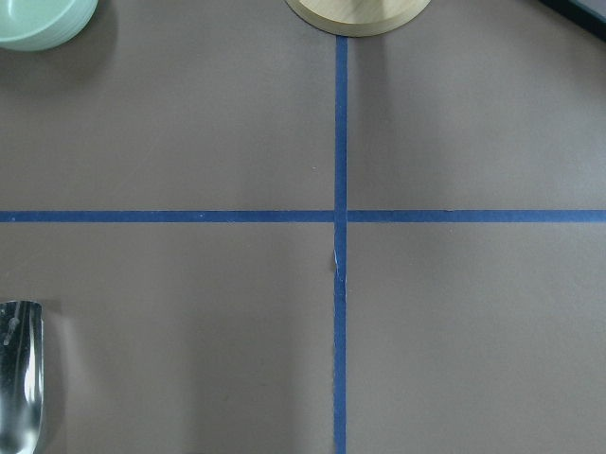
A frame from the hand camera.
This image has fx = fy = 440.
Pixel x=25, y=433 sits 364 mm from the camera.
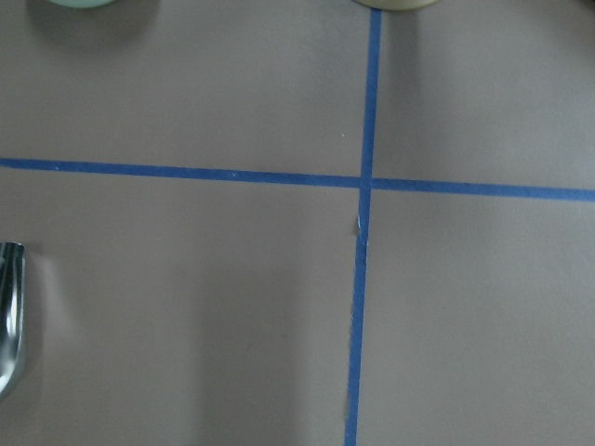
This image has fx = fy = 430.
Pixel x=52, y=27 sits 414 mm from the camera.
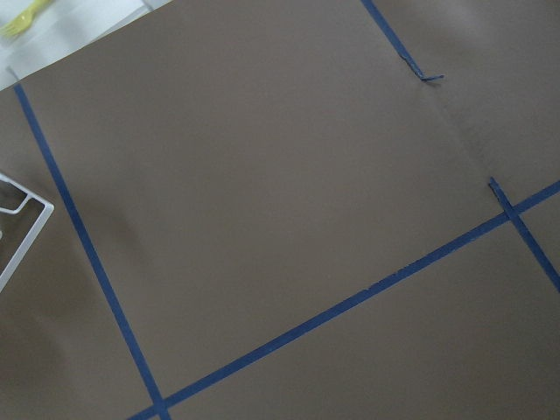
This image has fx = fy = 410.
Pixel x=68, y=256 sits 427 mm from the camera.
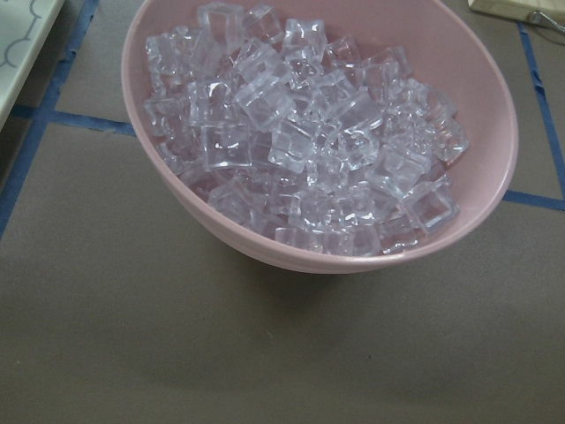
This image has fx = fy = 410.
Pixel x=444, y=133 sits 248 mm from the camera.
